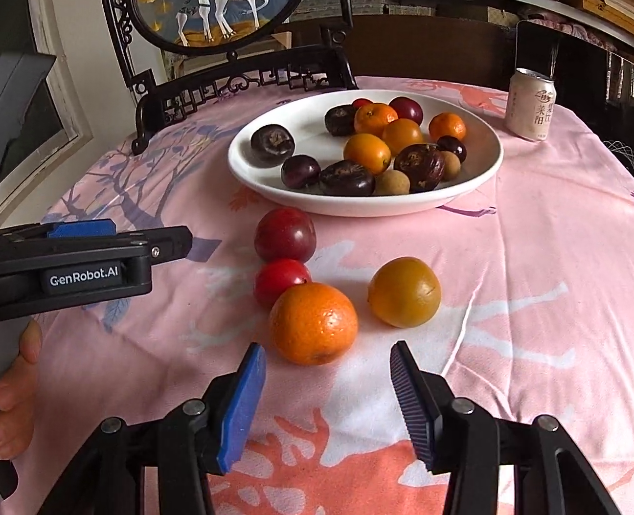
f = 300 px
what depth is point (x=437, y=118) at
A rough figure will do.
about 26 centimetres

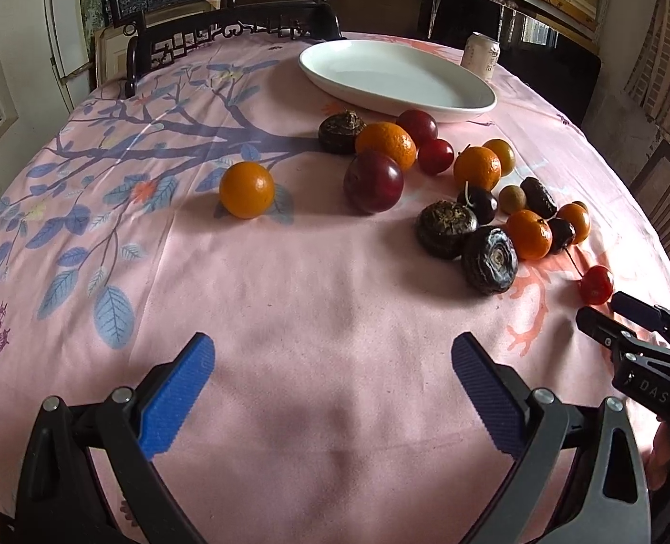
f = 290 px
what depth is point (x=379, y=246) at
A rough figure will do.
about 18 centimetres

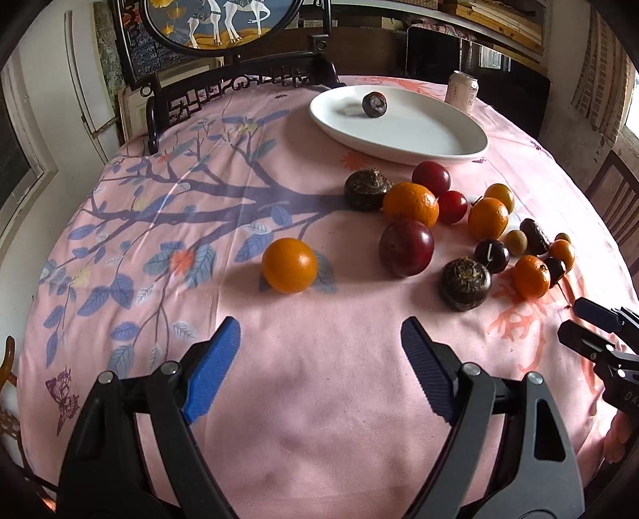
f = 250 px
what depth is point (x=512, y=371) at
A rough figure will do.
about 12 centimetres

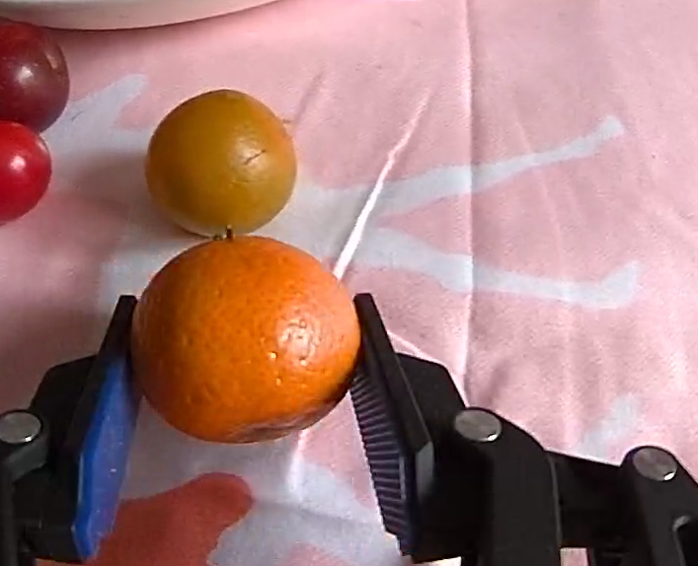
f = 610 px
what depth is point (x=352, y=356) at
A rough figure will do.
about 11 centimetres

